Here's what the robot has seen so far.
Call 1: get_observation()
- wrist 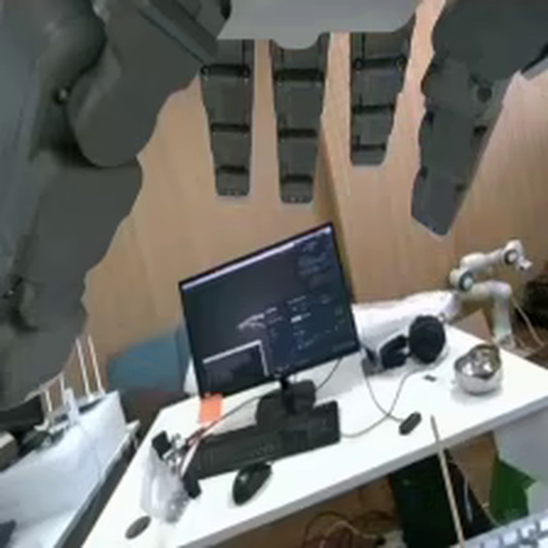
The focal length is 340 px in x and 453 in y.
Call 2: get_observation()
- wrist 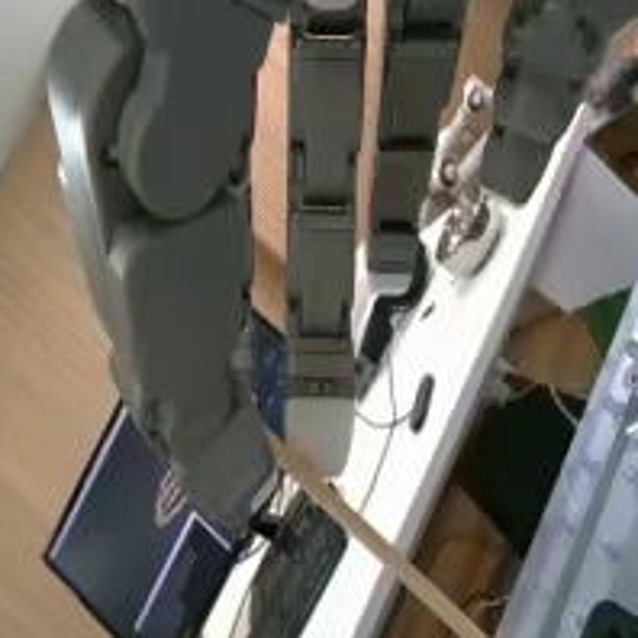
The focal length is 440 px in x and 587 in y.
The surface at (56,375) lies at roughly 2.44 m from the camera.
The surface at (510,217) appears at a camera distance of 0.62 m.
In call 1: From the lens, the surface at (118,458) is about 1.25 m away.
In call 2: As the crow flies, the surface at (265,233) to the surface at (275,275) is 0.28 m.
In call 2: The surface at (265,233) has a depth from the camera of 2.44 m.
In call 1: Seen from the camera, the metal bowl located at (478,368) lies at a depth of 0.84 m.
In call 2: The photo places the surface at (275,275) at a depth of 2.68 m.
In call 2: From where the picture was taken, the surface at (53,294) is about 2.45 m away.
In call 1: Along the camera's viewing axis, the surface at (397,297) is 2.67 m out.
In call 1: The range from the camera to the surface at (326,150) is 2.63 m.
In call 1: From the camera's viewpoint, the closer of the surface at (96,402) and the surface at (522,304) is the surface at (96,402).
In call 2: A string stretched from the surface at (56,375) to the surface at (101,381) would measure 0.25 m.
